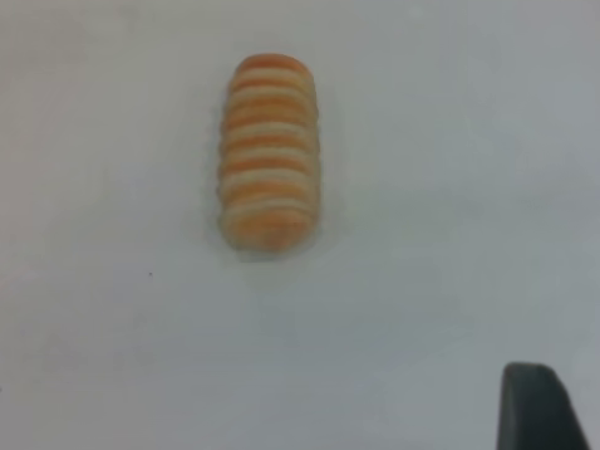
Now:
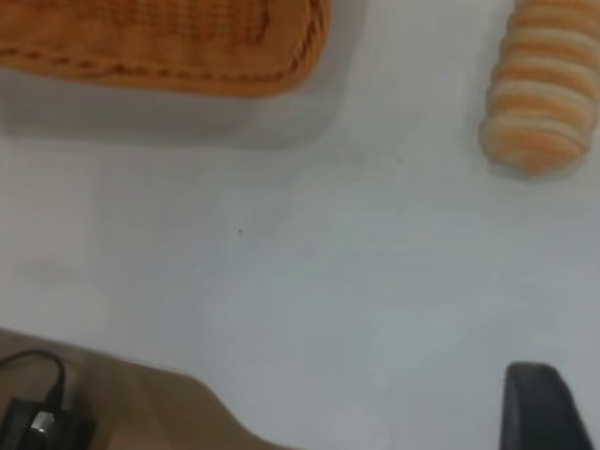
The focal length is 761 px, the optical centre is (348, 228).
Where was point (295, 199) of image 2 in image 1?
[52, 337]
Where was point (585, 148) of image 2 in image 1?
[315, 216]
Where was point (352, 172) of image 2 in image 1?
[106, 296]
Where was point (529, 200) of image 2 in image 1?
[281, 276]
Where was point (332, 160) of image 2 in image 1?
[83, 290]
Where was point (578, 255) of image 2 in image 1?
[336, 312]
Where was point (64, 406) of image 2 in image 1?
out of view
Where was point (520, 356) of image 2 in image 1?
[308, 419]
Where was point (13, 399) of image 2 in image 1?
out of view
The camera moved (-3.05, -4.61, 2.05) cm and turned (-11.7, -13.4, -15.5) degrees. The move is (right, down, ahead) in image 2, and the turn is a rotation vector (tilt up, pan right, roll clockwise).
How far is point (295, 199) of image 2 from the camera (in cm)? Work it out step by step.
In image 1: (52, 337)
Lens distortion: small
Corrected for the turn = (52, 337) rotated by (11.7, 13.4, 15.5) degrees = (245, 125)
Parallax in y = 125 − 199 = -74 px
Pixels from centre = 125 − 228 = -103 px
Depth = (focal length × move down − pixels from centre × move ahead) ÷ parallax = (761 × (-4.61) − (-103) × 2.05) ÷ (-74) = (-3508.21 − (-211.15)) ÷ (-74) = -3297.06 ÷ (-74) = 44.6 cm
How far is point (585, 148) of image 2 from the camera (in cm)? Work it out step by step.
In image 1: (315, 216)
Lens distortion: small
Corrected for the turn = (315, 216) rotated by (11.7, 13.4, 15.5) degrees = (521, 73)
Parallax in y = 73 − 148 = -75 px
Pixels from centre = 73 − 228 = -155 px
Depth = (focal length × move down − pixels from centre × move ahead) ÷ parallax = (761 × (-4.61) − (-155) × 2.05) ÷ (-75) = (-3508.21 − (-317.75)) ÷ (-75) = -3190.46 ÷ (-75) = 42.5 cm
